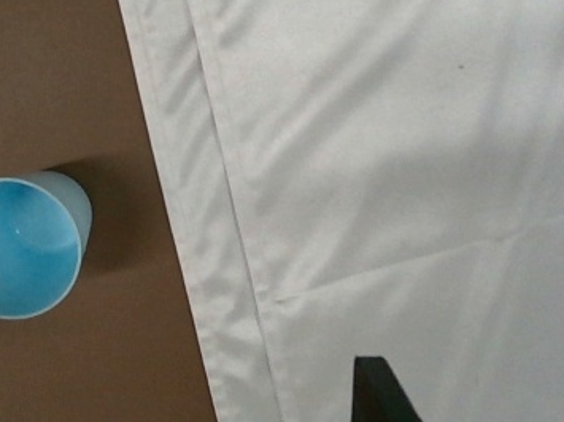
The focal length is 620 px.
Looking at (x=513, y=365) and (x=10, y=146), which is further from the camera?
(x=513, y=365)

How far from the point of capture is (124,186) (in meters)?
0.393

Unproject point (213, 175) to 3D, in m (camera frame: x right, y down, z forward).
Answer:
(-0.045, -0.023, 0.396)

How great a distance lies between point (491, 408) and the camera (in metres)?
0.457

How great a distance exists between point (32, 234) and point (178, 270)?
9.9cm

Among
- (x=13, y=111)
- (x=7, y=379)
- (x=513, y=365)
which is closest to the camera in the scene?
(x=13, y=111)

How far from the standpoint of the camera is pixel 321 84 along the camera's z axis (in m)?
0.390

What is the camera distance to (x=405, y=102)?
15.71 inches

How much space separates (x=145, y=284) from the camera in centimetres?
41.0

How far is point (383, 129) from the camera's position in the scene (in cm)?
40.1

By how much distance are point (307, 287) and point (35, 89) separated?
0.721 ft

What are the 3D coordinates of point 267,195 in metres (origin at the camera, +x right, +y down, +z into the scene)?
(-0.010, -0.010, 0.403)

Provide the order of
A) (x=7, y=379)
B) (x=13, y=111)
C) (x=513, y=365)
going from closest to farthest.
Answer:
(x=13, y=111)
(x=7, y=379)
(x=513, y=365)

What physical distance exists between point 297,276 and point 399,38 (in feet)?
0.549

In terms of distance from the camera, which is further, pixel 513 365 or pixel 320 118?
pixel 513 365

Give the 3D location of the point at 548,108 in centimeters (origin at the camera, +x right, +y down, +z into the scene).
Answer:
(17.0, -6.7, 41.1)

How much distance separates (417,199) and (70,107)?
0.762ft

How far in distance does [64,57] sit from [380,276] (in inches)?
9.88

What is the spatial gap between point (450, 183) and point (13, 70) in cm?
29.1

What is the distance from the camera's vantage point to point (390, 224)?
0.417 m

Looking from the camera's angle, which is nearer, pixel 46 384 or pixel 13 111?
pixel 13 111

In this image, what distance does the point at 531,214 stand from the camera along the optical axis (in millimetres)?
426

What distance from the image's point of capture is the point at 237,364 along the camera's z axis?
1.405 ft
